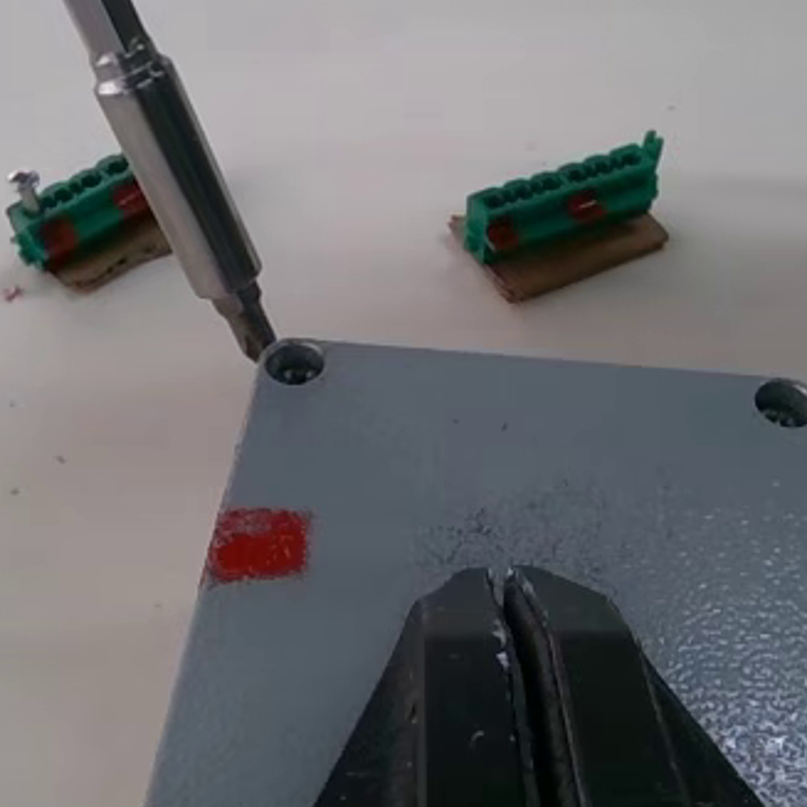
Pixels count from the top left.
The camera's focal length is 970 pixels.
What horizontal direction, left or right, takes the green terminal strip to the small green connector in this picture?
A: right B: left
A
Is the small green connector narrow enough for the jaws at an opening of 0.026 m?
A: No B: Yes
B
